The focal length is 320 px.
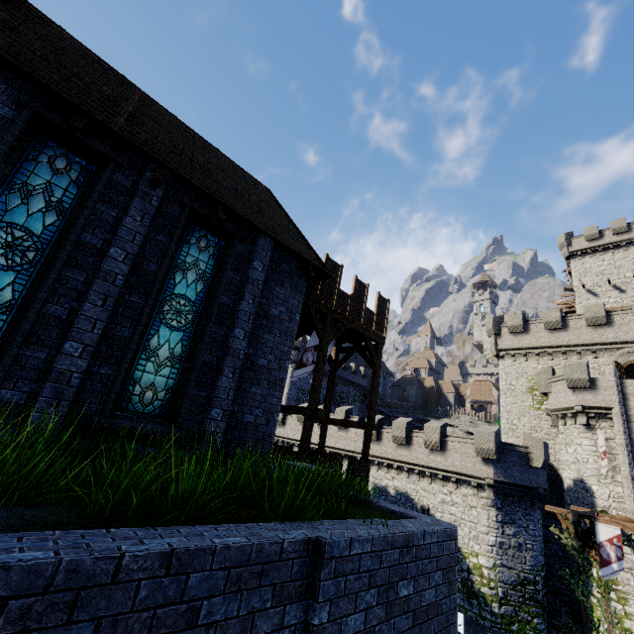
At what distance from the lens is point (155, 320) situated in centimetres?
696

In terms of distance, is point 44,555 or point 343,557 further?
point 343,557

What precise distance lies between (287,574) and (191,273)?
642 cm

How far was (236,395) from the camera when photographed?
8031 mm

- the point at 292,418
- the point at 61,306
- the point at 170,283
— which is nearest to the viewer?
the point at 61,306

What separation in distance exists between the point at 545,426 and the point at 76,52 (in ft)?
117

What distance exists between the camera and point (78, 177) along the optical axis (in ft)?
20.8

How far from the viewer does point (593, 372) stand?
2636cm

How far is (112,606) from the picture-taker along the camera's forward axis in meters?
2.17

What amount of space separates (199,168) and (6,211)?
4.19 m

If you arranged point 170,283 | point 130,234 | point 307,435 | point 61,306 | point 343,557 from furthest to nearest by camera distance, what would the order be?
point 307,435 → point 170,283 → point 130,234 → point 61,306 → point 343,557

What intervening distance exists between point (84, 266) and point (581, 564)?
21507mm

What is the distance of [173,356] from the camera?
281 inches

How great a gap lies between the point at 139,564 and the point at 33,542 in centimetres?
71

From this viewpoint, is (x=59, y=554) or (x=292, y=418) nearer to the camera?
(x=59, y=554)

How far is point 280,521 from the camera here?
13.3 feet

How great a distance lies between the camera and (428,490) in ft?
82.0

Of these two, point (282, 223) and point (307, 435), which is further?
point (307, 435)

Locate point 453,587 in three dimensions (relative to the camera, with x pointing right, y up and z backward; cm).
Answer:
(219, -436, -510)

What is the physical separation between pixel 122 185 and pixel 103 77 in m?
3.42

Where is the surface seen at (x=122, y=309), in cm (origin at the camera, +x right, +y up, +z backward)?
(-390, 15, -634)

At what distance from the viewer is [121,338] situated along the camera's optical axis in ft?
20.5

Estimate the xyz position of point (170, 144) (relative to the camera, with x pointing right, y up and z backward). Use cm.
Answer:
(-371, 439, -805)
